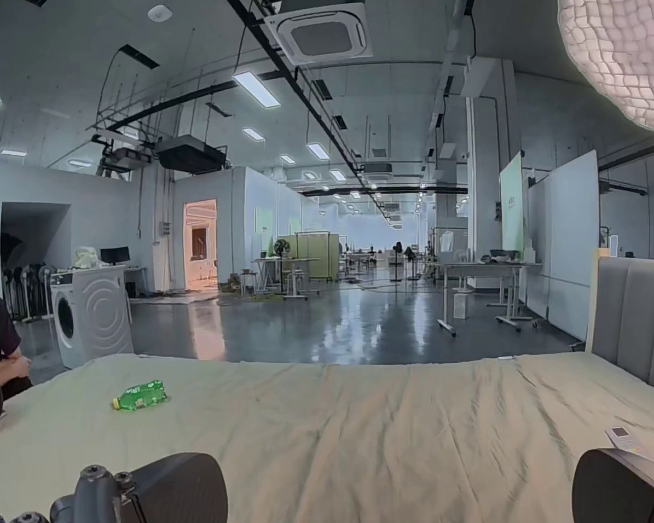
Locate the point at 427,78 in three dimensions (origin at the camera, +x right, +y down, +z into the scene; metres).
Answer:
(1.950, -4.115, 5.918)

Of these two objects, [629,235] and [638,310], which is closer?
[638,310]

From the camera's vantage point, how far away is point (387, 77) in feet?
20.265

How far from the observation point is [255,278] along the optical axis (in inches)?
259.40

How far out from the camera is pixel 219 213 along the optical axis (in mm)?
7333

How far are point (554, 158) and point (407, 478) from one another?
8.120 m

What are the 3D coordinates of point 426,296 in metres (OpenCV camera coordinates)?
(1.751, 0.605, 5.294)

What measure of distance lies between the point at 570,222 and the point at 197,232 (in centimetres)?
777.0

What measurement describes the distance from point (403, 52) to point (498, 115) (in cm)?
229.8

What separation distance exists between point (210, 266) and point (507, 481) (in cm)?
800.5

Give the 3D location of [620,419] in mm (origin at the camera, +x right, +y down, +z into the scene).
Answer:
(601, 321, 379)

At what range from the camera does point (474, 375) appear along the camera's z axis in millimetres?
769

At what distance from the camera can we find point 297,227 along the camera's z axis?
774.5 cm

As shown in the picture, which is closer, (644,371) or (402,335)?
(644,371)

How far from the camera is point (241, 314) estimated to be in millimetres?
4673

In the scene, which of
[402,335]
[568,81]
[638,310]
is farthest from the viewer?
[568,81]

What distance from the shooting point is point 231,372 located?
0.954 metres

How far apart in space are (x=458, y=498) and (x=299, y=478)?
0.257 m

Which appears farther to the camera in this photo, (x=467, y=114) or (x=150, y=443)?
(x=467, y=114)

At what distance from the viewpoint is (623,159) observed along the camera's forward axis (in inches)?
201.63

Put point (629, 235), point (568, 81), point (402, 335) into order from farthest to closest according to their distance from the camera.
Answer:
point (629, 235)
point (568, 81)
point (402, 335)

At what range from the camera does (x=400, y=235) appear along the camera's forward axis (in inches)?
280.80

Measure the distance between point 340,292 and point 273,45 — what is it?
4.522 meters
